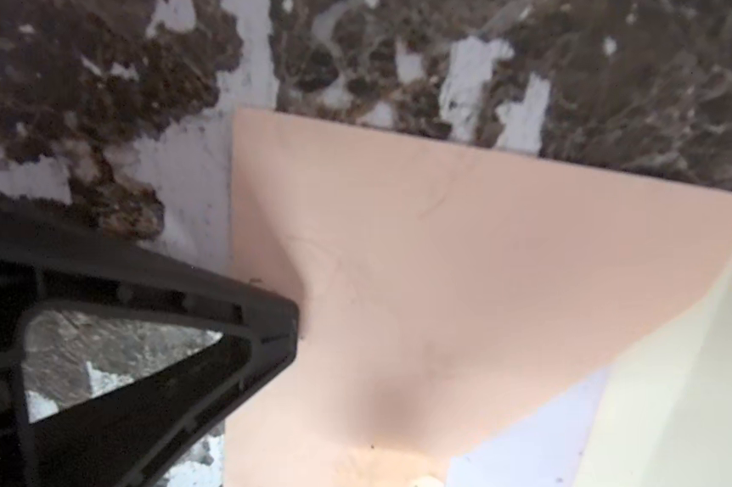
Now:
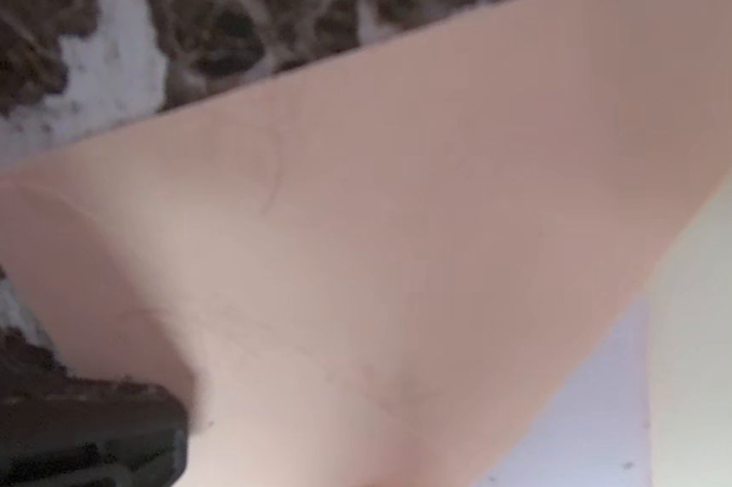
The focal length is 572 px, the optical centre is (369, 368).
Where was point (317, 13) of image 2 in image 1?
[370, 49]
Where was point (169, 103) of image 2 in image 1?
[278, 108]
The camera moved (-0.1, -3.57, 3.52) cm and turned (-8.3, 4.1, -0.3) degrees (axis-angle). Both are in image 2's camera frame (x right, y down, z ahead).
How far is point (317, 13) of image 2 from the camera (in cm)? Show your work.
Match in image 1: (370, 49)
Lens distortion: small, but non-square pixels can throw off triangulation
Depth: about 6.9 cm
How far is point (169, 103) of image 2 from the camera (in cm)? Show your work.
Match in image 1: (278, 108)
Lens distortion: small, but non-square pixels can throw off triangulation
Depth: about 7.5 cm
